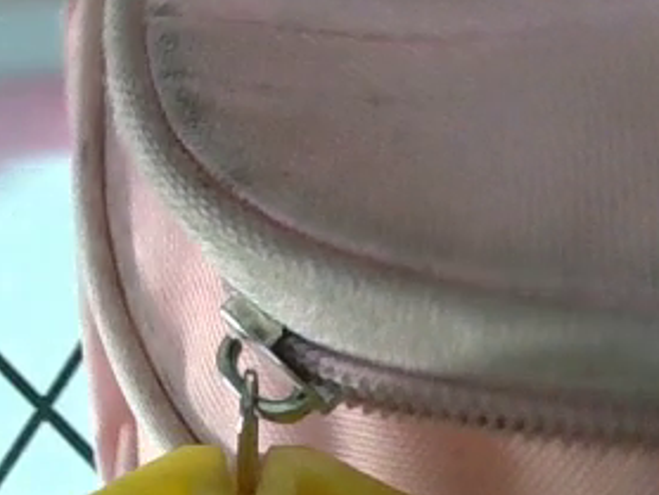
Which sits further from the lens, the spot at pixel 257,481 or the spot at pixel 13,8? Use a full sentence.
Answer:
Measured from the camera, the farther of the spot at pixel 13,8 and the spot at pixel 257,481 is the spot at pixel 13,8.
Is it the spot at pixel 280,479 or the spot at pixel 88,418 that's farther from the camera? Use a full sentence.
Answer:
Of the spot at pixel 280,479 and the spot at pixel 88,418, the one sitting further away is the spot at pixel 88,418.
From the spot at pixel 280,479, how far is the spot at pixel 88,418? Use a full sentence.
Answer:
The spot at pixel 280,479 and the spot at pixel 88,418 sit about 168 millimeters from each other.
